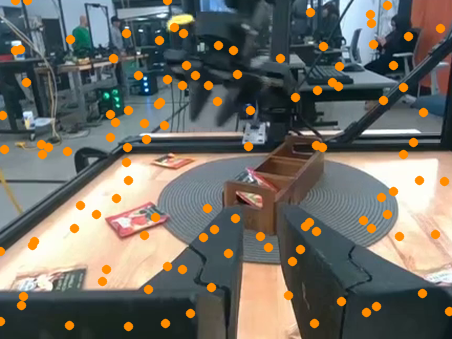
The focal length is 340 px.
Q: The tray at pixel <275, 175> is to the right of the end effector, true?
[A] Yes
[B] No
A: A
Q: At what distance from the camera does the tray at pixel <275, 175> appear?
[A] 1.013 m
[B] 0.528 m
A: B
